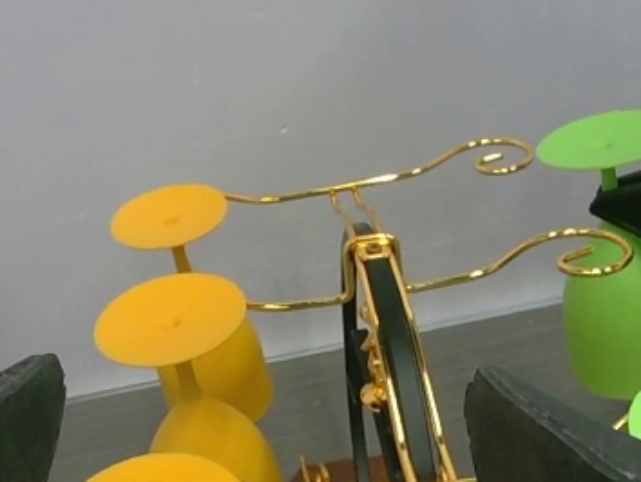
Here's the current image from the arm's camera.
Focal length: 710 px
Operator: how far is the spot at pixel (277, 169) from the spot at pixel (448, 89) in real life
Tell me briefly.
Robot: Close to 0.168 m.
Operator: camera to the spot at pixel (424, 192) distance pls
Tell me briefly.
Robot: 0.699 m from the camera.
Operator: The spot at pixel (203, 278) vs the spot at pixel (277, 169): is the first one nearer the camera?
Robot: yep
